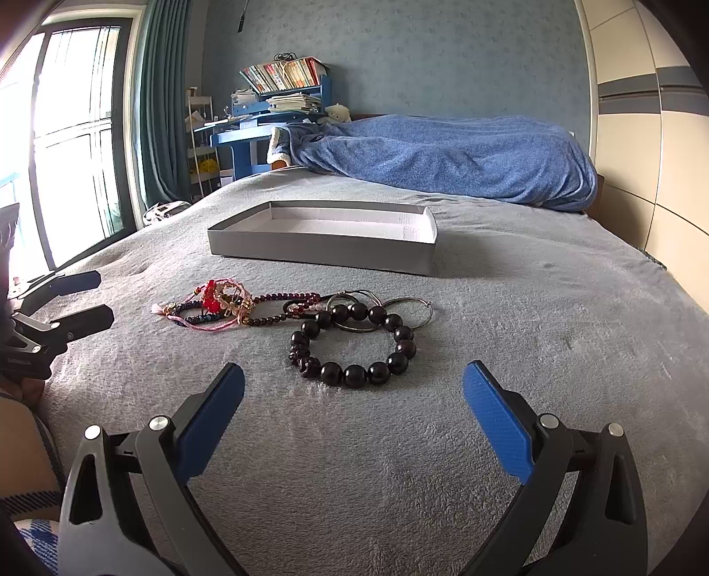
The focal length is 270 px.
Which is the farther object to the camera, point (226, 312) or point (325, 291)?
point (325, 291)

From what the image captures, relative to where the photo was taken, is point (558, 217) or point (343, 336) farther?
point (558, 217)

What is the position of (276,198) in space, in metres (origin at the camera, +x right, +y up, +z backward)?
(-0.198, 0.244, -0.675)

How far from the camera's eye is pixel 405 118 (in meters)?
1.12

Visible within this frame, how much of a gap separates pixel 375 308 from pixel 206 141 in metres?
2.36

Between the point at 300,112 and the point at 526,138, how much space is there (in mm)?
1105

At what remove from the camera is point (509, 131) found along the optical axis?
87.7 cm

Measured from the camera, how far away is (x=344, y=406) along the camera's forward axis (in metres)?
0.15

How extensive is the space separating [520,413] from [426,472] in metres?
0.07

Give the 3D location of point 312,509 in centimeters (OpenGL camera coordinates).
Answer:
(-1.7, -9.7, -9.1)

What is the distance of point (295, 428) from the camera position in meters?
0.13

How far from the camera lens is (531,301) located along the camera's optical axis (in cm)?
24.3

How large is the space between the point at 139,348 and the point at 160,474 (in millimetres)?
187

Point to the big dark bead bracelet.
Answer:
[354, 346]

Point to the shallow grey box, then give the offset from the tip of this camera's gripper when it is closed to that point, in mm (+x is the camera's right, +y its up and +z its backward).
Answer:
(328,252), offset (-27, 79, -172)

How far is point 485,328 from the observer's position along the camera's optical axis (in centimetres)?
20.9

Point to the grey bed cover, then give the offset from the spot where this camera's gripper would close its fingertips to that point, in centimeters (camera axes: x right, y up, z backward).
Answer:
(531, 310), offset (17.9, 1.7, -10.0)

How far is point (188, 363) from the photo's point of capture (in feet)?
0.55

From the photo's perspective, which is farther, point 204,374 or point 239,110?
point 239,110

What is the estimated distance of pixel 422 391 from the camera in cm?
15.4
